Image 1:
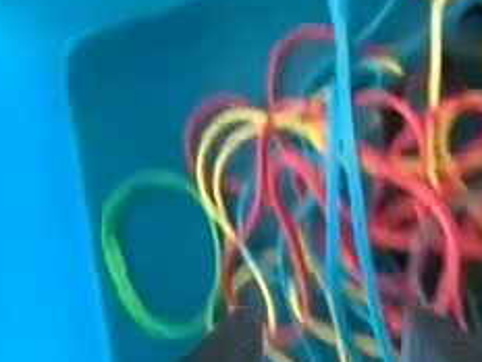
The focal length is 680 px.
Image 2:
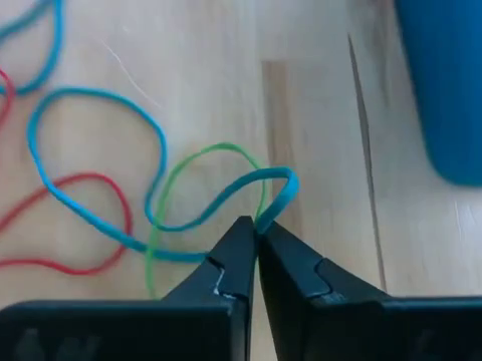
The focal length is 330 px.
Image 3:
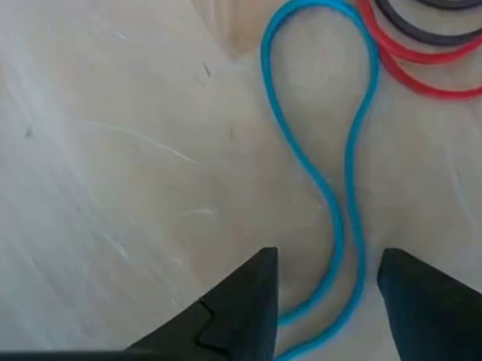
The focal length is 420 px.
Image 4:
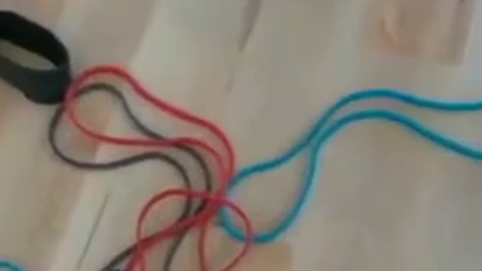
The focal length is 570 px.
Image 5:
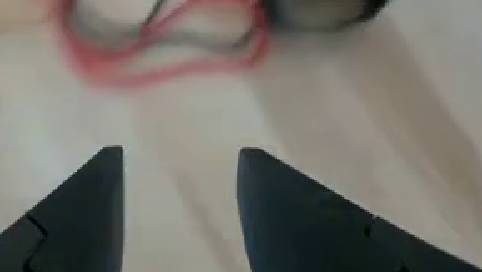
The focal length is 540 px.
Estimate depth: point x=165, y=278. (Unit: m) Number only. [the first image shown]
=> 0.265
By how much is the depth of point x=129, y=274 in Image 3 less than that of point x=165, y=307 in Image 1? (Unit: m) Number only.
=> 0.162
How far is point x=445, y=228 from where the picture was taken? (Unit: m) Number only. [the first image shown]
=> 0.179
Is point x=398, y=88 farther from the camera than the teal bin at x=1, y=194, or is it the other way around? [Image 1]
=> teal bin at x=1, y=194
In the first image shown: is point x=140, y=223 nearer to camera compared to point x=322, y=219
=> no
